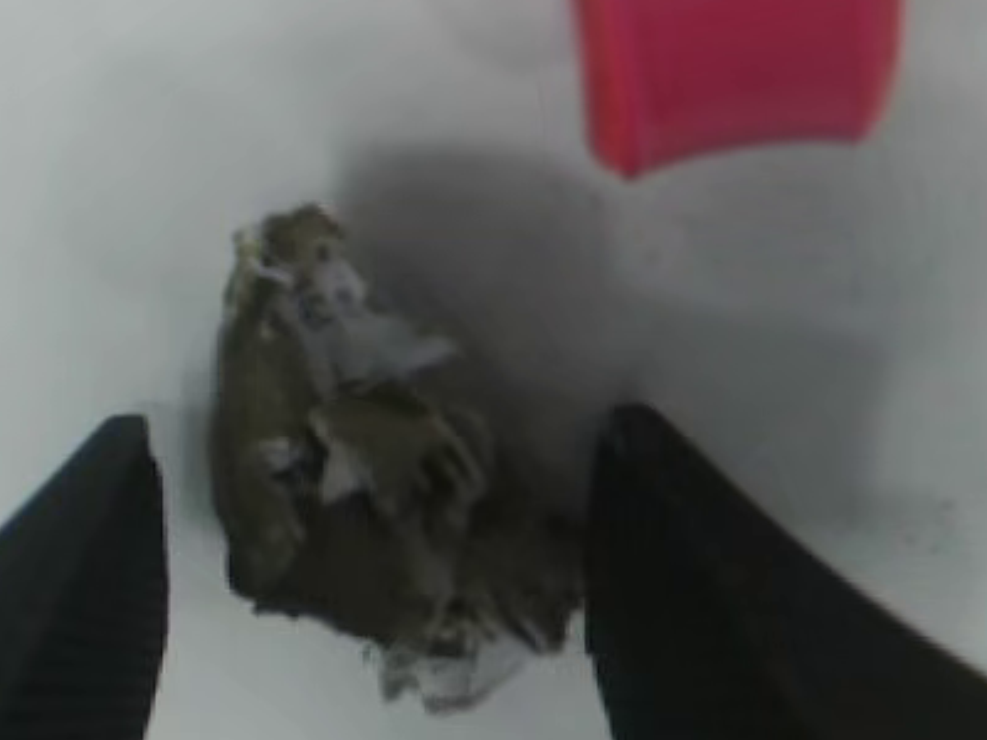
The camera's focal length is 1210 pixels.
**tool tip to the crumpled paper wad at (366, 489), distance please**
1.8 cm

